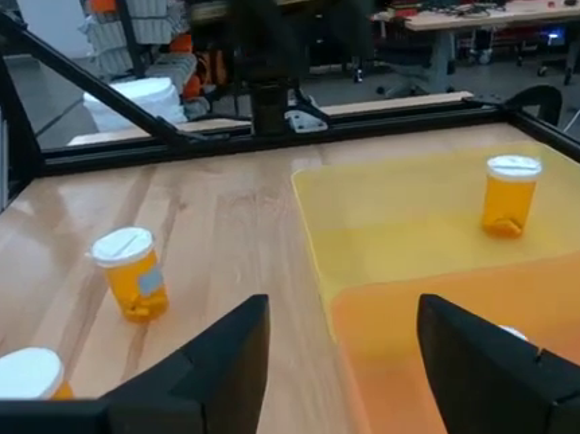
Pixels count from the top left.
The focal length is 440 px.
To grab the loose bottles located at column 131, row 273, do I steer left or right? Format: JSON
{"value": "left"}
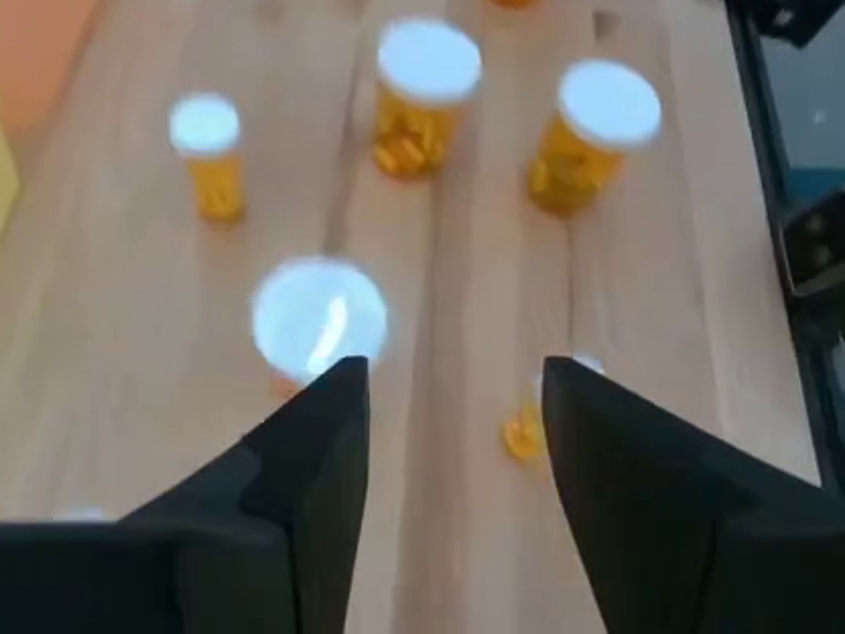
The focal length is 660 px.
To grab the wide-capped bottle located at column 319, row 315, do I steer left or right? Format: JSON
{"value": "left"}
